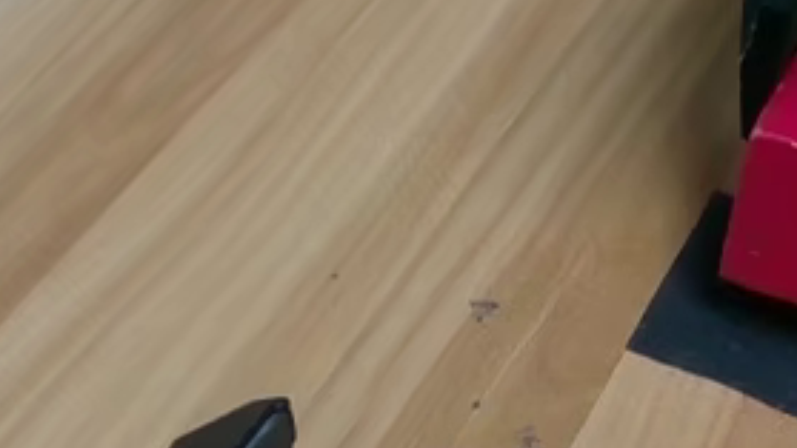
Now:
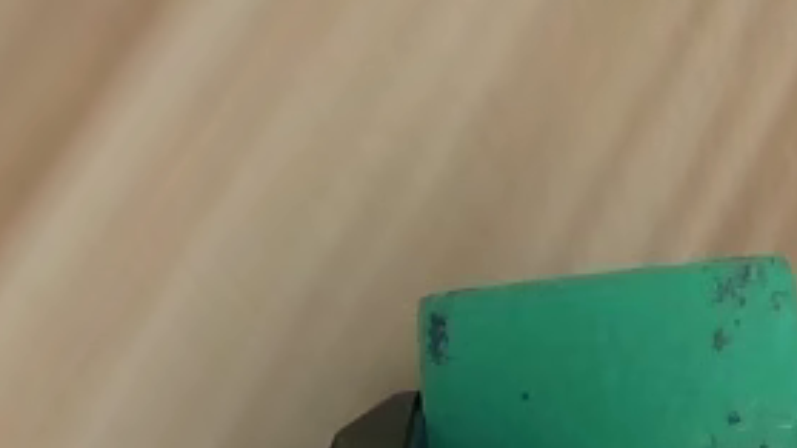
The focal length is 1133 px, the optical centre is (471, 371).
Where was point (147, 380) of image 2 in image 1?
out of view
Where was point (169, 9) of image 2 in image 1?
out of view
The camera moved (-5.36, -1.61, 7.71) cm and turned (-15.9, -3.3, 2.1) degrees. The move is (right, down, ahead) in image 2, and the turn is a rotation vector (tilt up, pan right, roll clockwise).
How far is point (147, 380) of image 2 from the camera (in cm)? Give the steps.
In image 1: out of view, so can't triangulate
Depth ≈ 17.5 cm
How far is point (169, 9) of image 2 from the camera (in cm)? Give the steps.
In image 1: out of view, so can't triangulate
Depth ≈ 19.6 cm
